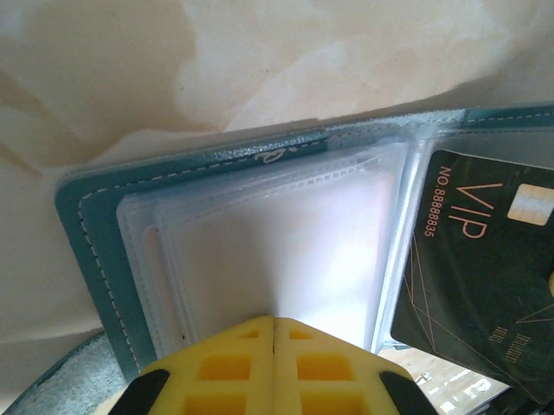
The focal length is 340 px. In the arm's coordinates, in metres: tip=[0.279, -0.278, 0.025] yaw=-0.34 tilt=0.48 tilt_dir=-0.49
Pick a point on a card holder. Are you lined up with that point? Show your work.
Card holder: pixel (96, 251)
Spot straight below the gripper: (256, 307)
Gap right in the image ≈ -0.036 m
Gap up in the image ≈ 0.035 m
Image right, in the arm's axes = (cos(yaw), sin(yaw)) = (cos(-0.34), sin(-0.34)) = (0.943, -0.333)
Image up, in the arm's axes = (-sin(yaw), cos(yaw)) = (0.333, 0.943)
Move = gap right × image right + gap up × image up = -0.036 × (0.943, -0.333) + 0.035 × (0.333, 0.943) = (-0.022, 0.045) m
Target = tip + move = (0.279, -0.278) + (-0.022, 0.045) = (0.257, -0.233) m
Length of the move = √((-0.022)² + 0.045²) = 0.050 m
Lined up (within 0.02 m)? 0.050 ≥ 0.02, so no
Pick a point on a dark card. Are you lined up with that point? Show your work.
Dark card: pixel (485, 260)
Spot straight below the gripper: (256, 307)
Gap right in the image ≈ 0.055 m
Gap up in the image ≈ 0.018 m
Image right, in the arm's axes = (cos(yaw), sin(yaw)) = (cos(-0.34), sin(-0.34)) = (0.943, -0.333)
Image up, in the arm's axes = (-sin(yaw), cos(yaw)) = (0.333, 0.943)
Move = gap right × image right + gap up × image up = 0.055 × (0.943, -0.333) + 0.018 × (0.333, 0.943) = (0.058, -0.001) m
Target = tip + move = (0.279, -0.278) + (0.058, -0.001) = (0.337, -0.279) m
Length of the move = √(0.058² + (-0.001)²) = 0.058 m
Lined up (within 0.02 m)? 0.058 ≥ 0.02, so no
